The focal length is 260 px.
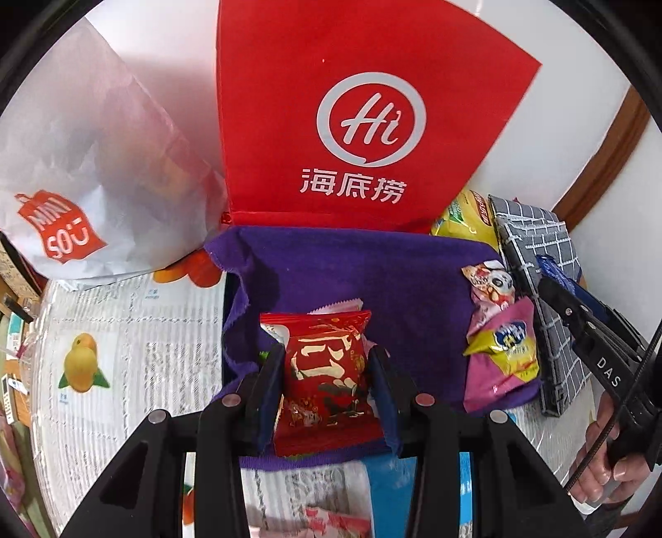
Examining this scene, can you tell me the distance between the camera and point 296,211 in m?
0.236

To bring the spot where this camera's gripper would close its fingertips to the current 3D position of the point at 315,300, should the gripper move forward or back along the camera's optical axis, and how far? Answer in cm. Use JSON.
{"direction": "forward", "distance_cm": 11.6}

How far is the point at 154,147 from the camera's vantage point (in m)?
0.143

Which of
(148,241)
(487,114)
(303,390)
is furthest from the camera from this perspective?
(148,241)

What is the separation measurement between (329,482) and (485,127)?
1.066ft

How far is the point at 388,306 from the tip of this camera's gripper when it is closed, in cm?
14.3

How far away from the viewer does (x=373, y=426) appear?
98 millimetres

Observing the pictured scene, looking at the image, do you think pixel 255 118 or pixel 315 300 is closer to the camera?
pixel 255 118

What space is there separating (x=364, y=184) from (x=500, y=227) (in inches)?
8.98

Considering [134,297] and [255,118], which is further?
[134,297]

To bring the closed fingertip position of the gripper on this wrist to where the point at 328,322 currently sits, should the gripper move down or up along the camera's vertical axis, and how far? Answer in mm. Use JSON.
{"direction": "up", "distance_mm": 19}

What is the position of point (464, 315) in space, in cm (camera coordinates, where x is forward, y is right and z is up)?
(26.9, 16.2, -3.2)

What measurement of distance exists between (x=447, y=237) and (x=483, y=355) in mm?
147

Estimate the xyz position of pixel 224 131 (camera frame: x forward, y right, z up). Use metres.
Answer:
(0.149, -0.075, 0.114)

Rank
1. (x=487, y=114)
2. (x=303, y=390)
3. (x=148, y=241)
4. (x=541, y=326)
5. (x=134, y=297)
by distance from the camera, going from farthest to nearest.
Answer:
(x=541, y=326) > (x=134, y=297) > (x=148, y=241) > (x=487, y=114) > (x=303, y=390)

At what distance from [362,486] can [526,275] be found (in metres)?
0.311

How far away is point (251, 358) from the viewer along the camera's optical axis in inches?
7.43

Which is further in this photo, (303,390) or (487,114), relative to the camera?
(487,114)

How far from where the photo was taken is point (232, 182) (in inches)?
7.65

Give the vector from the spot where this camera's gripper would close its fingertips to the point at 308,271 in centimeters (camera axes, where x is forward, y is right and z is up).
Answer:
(12.9, -1.9, 5.1)

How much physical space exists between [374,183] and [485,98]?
12.8 cm

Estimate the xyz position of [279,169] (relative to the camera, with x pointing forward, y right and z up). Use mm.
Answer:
(191, -39, 97)

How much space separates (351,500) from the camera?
16.0 centimetres

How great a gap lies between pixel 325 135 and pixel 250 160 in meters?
0.062

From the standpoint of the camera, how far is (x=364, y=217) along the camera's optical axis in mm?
248

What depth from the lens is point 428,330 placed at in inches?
9.95

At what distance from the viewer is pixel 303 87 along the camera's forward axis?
0.422 ft
